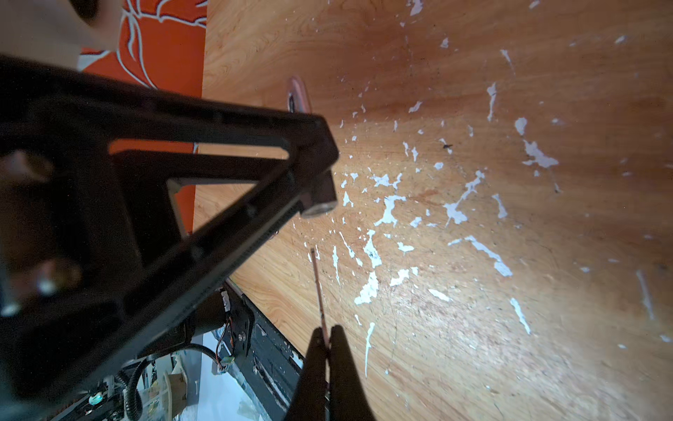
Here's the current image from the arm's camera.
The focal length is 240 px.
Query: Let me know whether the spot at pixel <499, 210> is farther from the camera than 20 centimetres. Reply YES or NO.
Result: NO
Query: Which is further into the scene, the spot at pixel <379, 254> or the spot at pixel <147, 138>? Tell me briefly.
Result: The spot at pixel <379, 254> is further.
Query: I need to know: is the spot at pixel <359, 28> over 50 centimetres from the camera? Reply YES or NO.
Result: NO
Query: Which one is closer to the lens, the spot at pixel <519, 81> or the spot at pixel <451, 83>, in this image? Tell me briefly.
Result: The spot at pixel <519, 81> is in front.
